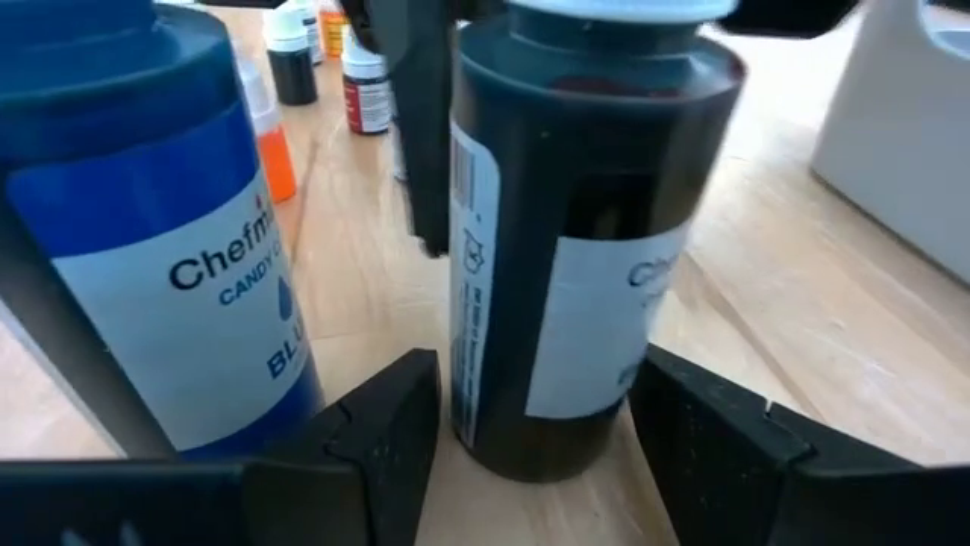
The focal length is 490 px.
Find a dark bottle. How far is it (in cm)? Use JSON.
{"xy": [582, 228], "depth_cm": 5.9}
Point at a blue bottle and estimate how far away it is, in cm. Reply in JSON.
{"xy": [152, 228], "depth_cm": 5.2}
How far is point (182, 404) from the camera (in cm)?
6.7
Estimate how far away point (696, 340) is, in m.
0.120
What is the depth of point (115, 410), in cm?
6.6
